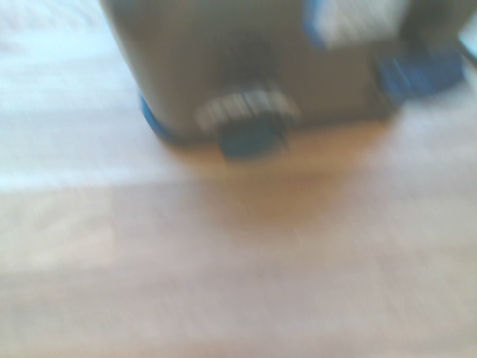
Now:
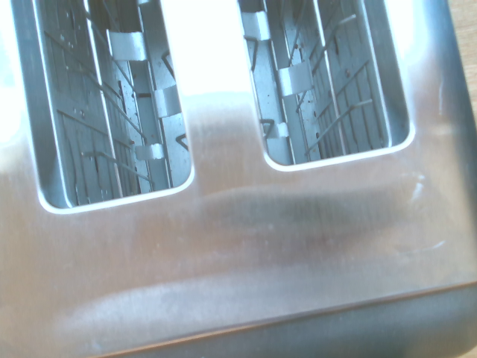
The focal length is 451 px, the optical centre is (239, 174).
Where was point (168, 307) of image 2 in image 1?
out of view
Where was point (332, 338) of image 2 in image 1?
out of view
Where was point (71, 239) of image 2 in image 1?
out of view
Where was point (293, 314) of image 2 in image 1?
out of view
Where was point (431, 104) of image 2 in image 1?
out of view
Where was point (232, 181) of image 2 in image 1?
out of view
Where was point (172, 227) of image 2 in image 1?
out of view
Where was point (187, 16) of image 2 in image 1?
out of view
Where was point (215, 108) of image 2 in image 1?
out of view
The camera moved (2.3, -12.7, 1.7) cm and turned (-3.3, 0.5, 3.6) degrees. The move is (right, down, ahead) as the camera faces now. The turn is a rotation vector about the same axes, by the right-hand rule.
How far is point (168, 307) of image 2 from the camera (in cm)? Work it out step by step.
In image 1: out of view, so can't triangulate
Depth ~ 11.2 cm
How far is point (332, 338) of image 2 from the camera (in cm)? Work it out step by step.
In image 1: out of view, so can't triangulate
Depth ~ 11.5 cm
